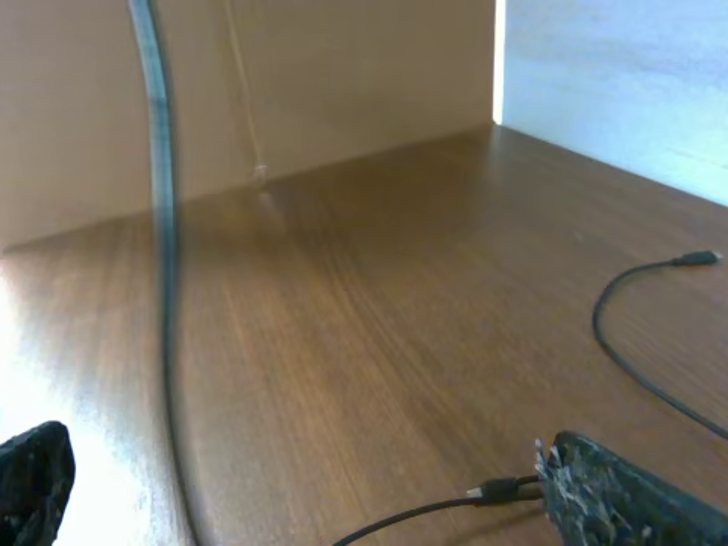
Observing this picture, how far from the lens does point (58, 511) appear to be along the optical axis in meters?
0.085

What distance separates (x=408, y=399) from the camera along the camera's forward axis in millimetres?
362

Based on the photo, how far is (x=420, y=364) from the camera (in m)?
0.391

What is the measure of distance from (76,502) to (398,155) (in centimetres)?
64.2

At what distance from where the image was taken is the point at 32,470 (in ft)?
0.248

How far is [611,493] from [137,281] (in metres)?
0.549

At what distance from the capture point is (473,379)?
37.3cm

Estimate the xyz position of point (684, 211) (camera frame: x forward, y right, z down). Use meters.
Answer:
(0.553, 0.337, -0.065)

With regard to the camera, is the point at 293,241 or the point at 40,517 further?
the point at 293,241

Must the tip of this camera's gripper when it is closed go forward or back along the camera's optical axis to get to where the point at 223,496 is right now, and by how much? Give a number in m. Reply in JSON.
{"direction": "forward", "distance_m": 0.210}

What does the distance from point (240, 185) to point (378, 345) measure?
0.437m

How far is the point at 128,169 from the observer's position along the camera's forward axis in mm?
673

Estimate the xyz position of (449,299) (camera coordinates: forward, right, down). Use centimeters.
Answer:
(46.0, 7.7, 2.4)

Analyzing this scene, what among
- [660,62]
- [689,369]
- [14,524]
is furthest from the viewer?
[660,62]

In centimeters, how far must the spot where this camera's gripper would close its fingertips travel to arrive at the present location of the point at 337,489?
23.2

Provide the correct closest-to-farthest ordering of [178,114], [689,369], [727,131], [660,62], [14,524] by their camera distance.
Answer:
[14,524] < [689,369] < [727,131] < [660,62] < [178,114]

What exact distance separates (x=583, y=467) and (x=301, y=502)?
248 mm

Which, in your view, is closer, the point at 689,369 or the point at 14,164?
the point at 689,369

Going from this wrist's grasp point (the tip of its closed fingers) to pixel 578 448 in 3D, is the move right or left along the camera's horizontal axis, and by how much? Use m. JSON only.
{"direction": "right", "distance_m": 0.047}

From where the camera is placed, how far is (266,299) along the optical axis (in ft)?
1.597

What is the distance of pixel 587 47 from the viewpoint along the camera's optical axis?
2.168ft

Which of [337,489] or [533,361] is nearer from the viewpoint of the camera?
[337,489]

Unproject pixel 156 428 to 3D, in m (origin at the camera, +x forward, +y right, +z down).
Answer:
(0.356, -0.156, 0.117)

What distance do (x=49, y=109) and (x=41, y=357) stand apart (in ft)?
1.153

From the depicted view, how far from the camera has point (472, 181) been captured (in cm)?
67.8

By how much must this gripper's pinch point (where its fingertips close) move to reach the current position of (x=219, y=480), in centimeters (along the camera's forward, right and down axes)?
(22.0, -8.5, 10.1)

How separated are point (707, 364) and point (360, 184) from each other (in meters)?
0.461
